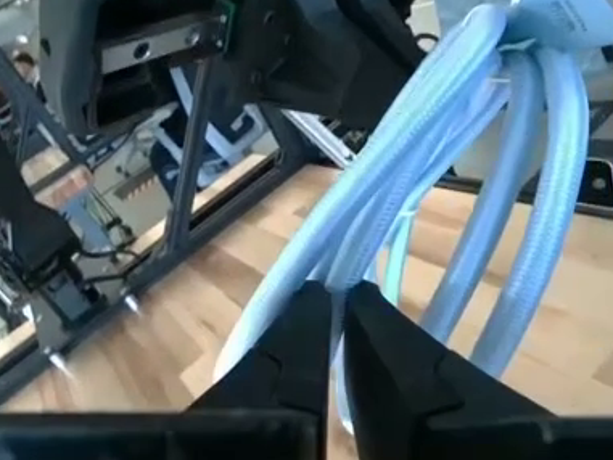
Tell me the distance from the viewpoint to the spot at <354, 330>.
about 8.8 centimeters
Pick the farther one: the spot at <224, 10> or the spot at <459, 47>.
the spot at <224, 10>
Please report the distance between the lens and the spot at <536, 53>.
about 10.5 centimeters
How far does the spot at <530, 356> lie from the point of view of this shot?
about 33.5 centimeters
